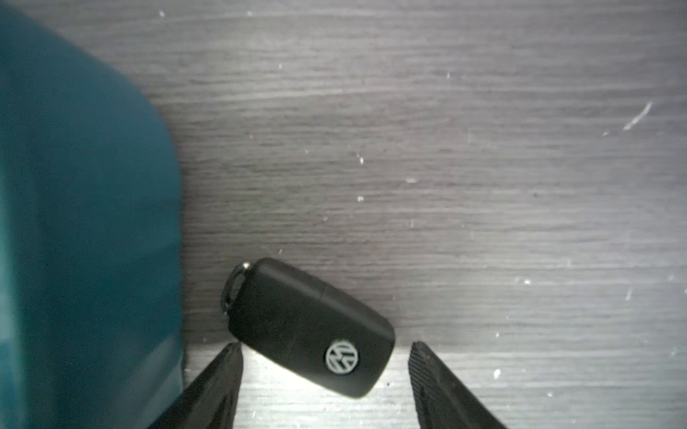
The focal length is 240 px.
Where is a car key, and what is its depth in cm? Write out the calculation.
Location: (299, 320)
Edges: (226, 283), (384, 366)
Size in the image = sqrt((384 - 226)^2 + (366 - 283)^2) = 178 px
Actual size ≈ 7.3 cm
Depth = focal length * actual size / size in the image = 240 * 7.3 / 178 = 9.8 cm
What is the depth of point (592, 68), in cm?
8.9
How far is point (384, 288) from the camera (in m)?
0.10
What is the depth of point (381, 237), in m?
0.10
